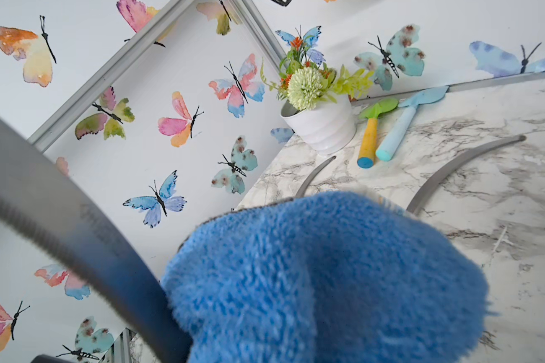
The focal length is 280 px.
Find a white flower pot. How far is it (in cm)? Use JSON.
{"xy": [322, 127], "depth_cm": 52.1}
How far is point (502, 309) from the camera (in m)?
0.246
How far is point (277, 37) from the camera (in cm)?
71.3
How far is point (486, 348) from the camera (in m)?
0.236
